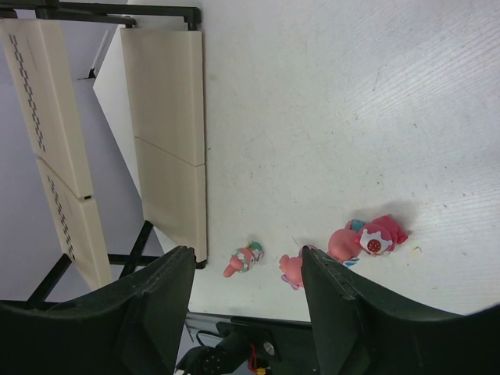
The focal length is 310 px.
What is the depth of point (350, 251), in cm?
34.9
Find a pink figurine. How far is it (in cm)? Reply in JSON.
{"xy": [379, 236], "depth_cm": 32.0}
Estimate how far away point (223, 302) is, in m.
0.71
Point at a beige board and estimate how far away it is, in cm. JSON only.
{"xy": [33, 42], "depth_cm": 37.7}
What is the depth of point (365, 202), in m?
0.37
